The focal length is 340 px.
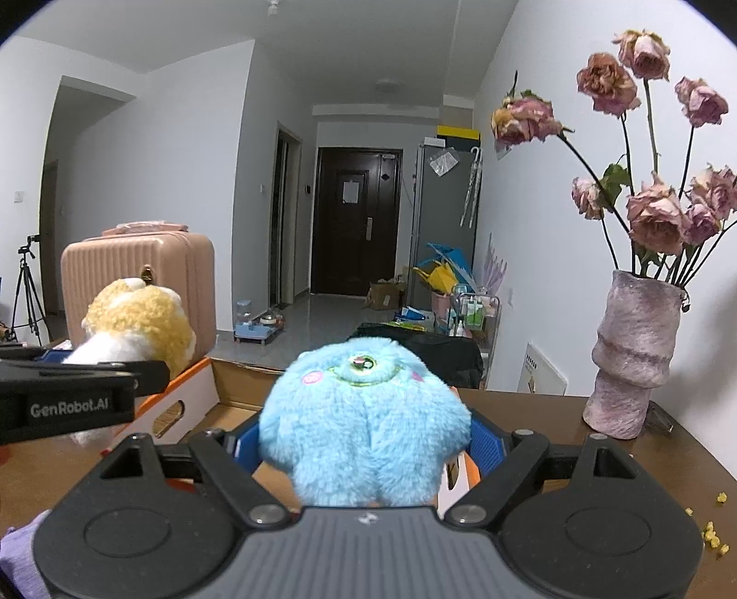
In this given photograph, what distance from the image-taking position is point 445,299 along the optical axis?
8.340ft

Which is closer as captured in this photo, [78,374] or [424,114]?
[78,374]

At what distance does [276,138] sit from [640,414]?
3651 millimetres

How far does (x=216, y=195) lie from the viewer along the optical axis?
2.466 metres

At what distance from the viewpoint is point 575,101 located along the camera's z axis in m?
0.862

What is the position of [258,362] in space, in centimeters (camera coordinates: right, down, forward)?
(-85.5, 22.7, 254.6)

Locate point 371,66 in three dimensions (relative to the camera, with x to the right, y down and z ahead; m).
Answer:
(0.018, -2.694, 2.696)

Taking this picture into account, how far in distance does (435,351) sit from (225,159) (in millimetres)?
2361

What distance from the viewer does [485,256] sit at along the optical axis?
2.396 m

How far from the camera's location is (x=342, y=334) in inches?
130.95

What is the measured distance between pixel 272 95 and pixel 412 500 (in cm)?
363.7

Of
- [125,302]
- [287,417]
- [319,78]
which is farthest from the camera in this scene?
[319,78]

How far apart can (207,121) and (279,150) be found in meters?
1.133

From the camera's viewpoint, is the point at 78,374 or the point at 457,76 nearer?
the point at 78,374

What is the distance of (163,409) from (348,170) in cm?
469.0

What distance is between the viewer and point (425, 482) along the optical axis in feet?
0.351

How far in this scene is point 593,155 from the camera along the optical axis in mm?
814

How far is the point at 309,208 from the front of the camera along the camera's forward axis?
14.708ft

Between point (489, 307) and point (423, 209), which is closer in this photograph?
point (489, 307)

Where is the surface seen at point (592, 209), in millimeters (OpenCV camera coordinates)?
(335, -185, 413)

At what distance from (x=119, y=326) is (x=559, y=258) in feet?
4.409

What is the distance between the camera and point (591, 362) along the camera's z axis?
86.7 cm

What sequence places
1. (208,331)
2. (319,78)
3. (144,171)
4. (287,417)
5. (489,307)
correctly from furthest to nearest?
(319,78)
(144,171)
(489,307)
(208,331)
(287,417)
